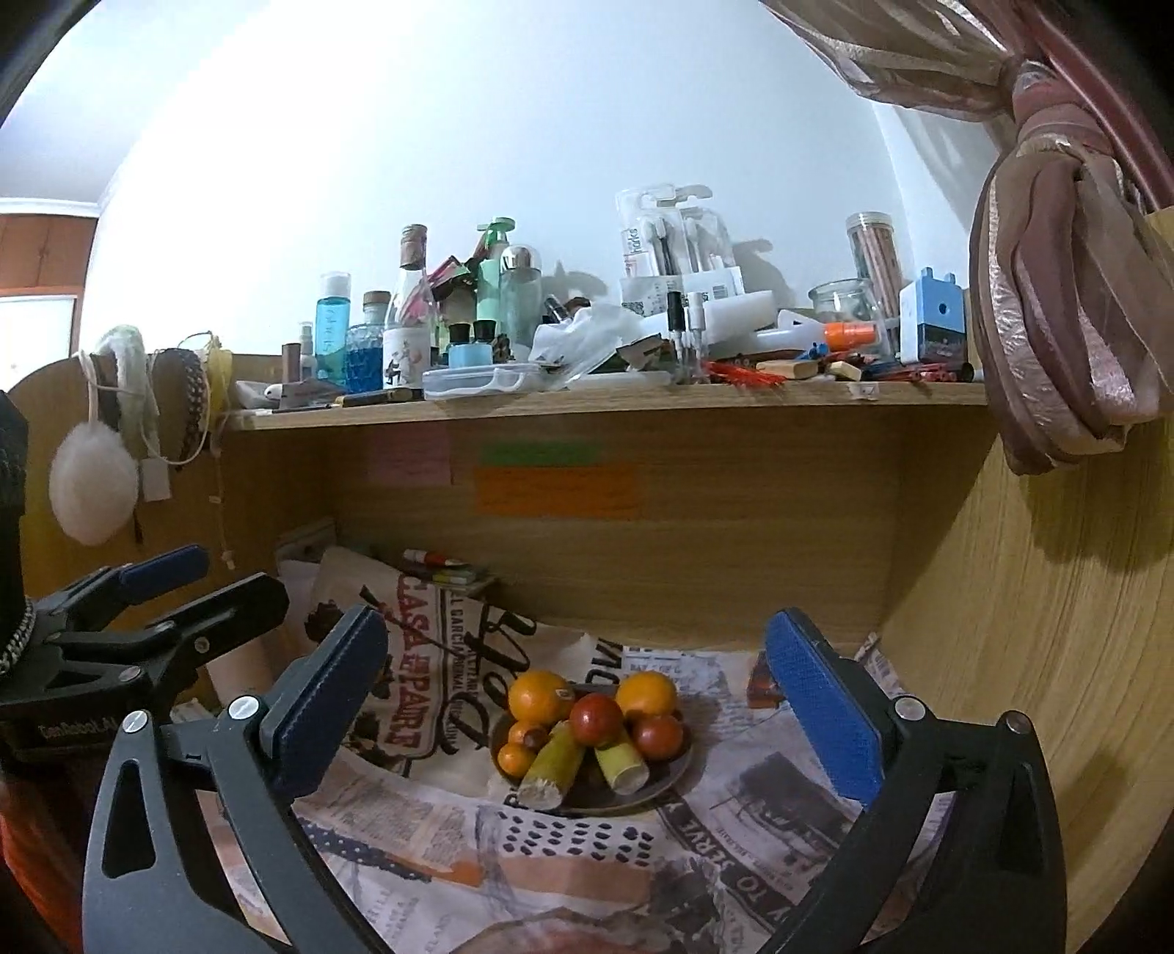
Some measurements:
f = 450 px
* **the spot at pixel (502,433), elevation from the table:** 302 millimetres
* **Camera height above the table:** 317 millimetres
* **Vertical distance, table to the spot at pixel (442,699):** 0 millimetres
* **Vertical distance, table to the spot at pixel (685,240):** 504 millimetres
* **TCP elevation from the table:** 262 millimetres
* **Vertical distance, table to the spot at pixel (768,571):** 143 millimetres
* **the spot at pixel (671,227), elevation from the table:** 519 millimetres
